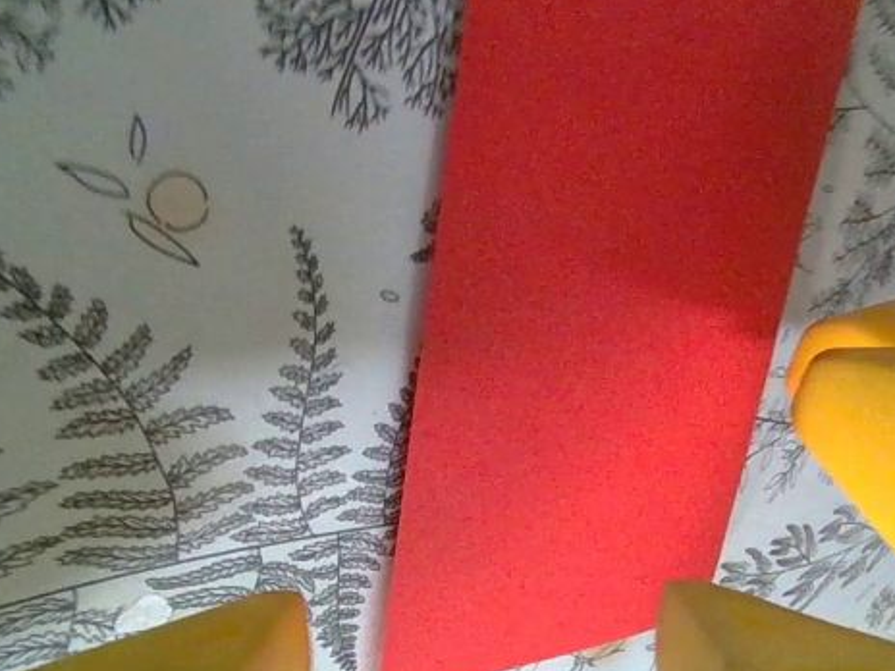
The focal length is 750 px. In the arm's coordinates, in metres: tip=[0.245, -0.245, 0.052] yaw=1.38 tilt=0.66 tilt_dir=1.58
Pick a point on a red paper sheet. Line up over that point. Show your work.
Red paper sheet: at (658, 33)
Spot straight below the gripper: (348, 507)
Error right in the picture ≈ 0.062 m
Error up in the picture ≈ 0.072 m
Picture right, in the arm's axes = (cos(yaw), sin(yaw)) = (cos(1.38), sin(1.38)) = (0.190, 0.982)
Picture up, in the arm's axes = (-sin(yaw), cos(yaw)) = (-0.982, 0.190)
Move = error right · picture right + error up · picture up = 0.062 · (0.190, 0.982) + 0.072 · (-0.982, 0.190) = (-0.059, 0.075) m
Goal = tip + move = (0.245, -0.245) + (-0.059, 0.075) = (0.186, -0.170) m
Length of the move = √((-0.059)² + 0.075²) = 0.095 m
Already lined up (within 0.02 m)? 0.095 ≥ 0.02, so no
